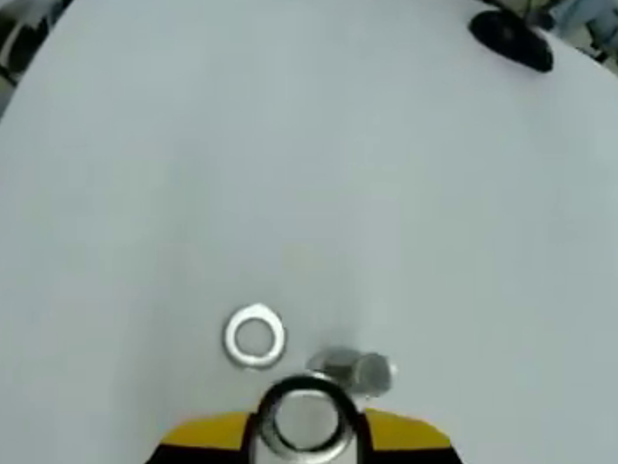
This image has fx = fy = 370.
<question>Wider than 0.7 in? I mean the small washer seen at [256, 312]. (Y/N)</question>
<answer>Y</answer>
<question>Camera-to-small washer seen at [256, 312] range? Reply in plain English.</question>
<answer>Its depth is about 8 in.</answer>
